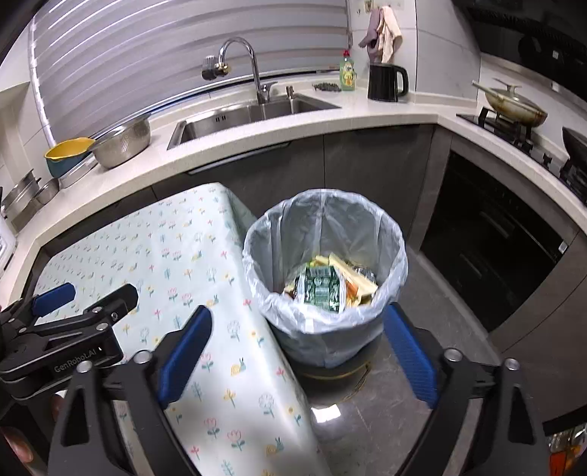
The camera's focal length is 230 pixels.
Nearer to camera: the spot at 164,398, or the spot at 220,234? Answer: The spot at 164,398
how far away is the spot at 148,297 from the camera in this shot Answer: Roughly 30.2 cm
The spot at 265,98 — depth? Answer: Roughly 89.3 cm
does the camera sit more than 30 cm from the spot at 460,210 Answer: Yes
Distance of the spot at 151,83 from the lens? Answer: Roughly 75.9 cm
Find the depth of the spot at 379,357. Answer: Roughly 85.3 cm
